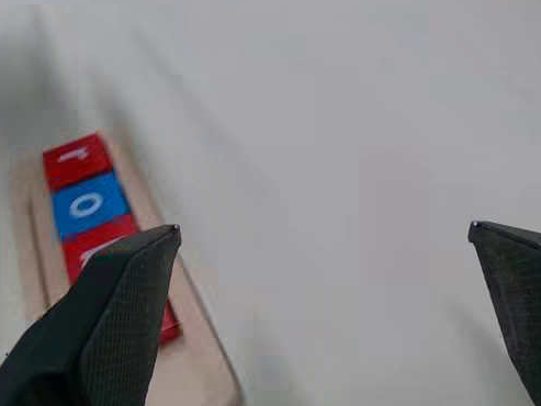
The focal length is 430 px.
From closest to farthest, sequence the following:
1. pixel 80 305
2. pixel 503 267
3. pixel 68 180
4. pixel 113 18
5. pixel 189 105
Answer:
pixel 80 305
pixel 503 267
pixel 68 180
pixel 189 105
pixel 113 18

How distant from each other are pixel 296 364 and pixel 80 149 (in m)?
0.147

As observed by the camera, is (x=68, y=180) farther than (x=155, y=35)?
No

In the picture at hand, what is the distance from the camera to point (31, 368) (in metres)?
0.057

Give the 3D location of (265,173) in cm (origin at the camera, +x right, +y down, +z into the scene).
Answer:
(-0.2, -1.4, 21.0)

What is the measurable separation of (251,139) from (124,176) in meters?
0.065

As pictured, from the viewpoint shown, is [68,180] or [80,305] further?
[68,180]

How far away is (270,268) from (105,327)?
0.116 metres

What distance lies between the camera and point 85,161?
21.0 cm

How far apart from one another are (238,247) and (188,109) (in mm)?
101

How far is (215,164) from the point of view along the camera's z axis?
0.713 feet

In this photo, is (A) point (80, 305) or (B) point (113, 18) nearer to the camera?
(A) point (80, 305)

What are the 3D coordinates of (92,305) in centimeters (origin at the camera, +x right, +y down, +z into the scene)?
(-2.6, 1.5, 6.5)

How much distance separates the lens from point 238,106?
0.800 feet

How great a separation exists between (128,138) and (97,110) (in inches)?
1.52

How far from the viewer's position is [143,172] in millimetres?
215

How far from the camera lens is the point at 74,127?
0.806 ft

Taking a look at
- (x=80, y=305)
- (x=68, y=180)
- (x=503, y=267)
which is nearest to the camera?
(x=80, y=305)

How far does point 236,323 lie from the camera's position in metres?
0.162

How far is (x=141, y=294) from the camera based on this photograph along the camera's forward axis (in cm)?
7.8

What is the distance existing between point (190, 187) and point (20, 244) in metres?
0.079

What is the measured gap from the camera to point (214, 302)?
0.550 feet

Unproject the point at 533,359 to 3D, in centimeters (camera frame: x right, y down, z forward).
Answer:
(4.8, 2.9, 7.7)
